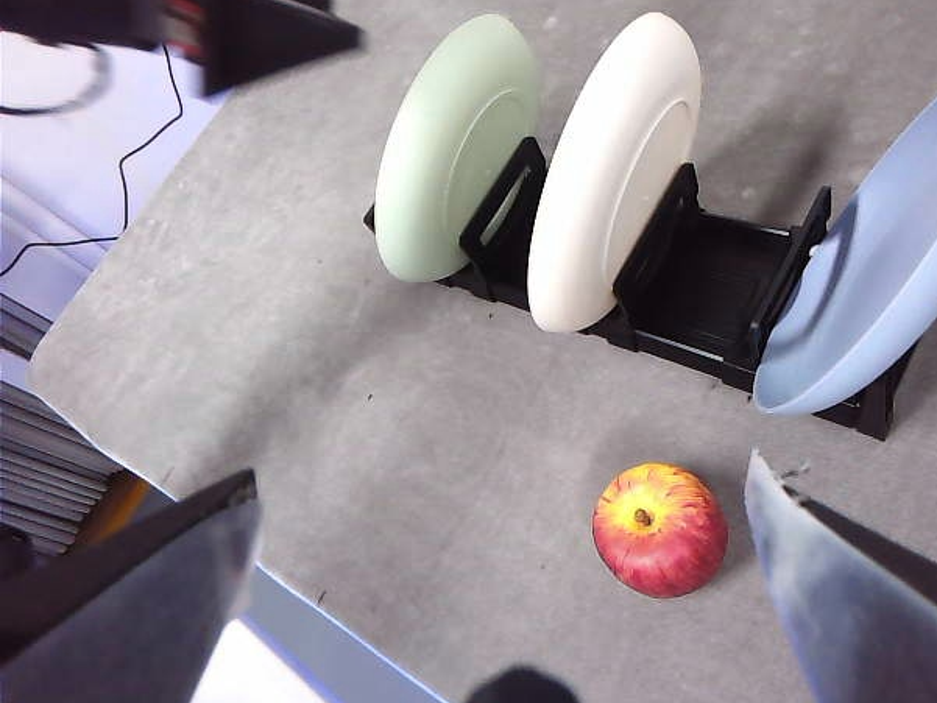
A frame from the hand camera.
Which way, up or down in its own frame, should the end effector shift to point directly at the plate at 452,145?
up
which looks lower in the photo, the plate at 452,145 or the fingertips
the fingertips
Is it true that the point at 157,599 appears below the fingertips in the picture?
yes
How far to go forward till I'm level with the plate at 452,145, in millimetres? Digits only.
351
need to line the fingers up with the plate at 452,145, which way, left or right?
left
